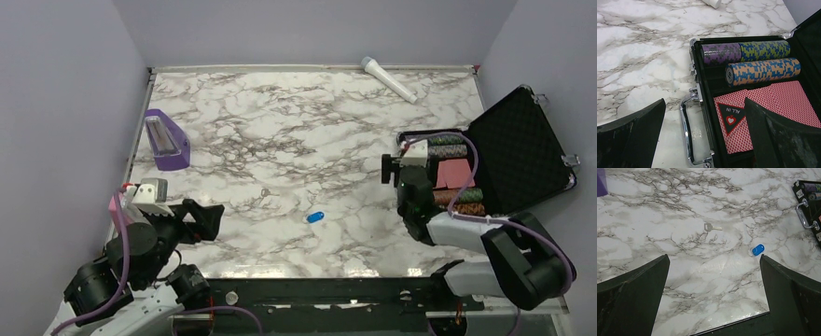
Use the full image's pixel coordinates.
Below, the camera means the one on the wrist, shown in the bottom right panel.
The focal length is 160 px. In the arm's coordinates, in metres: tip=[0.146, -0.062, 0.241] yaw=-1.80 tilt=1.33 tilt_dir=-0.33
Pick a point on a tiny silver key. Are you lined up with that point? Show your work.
Tiny silver key: pixel (712, 227)
Spot straight below the gripper: (677, 290)
Offset right in the image: about 0.074 m
Offset up in the image: about 0.168 m
Image right, in the arm's axes = (cos(yaw), sin(yaw)) = (cos(-1.80), sin(-1.80)) = (-0.227, -0.974)
Image up, in the arm's axes = (-sin(yaw), cos(yaw)) = (0.974, -0.227)
Move = offset right * image right + offset up * image up = 0.074 * (-0.227, -0.974) + 0.168 * (0.974, -0.227) = (0.147, -0.110) m
Target = tip + move = (0.146, -0.062) + (0.147, -0.110) = (0.293, -0.172) m
Length of the move = sqrt(0.147^2 + (-0.110)^2) = 0.184 m
Lined up (within 0.02 m)? 0.184 >= 0.02, so no
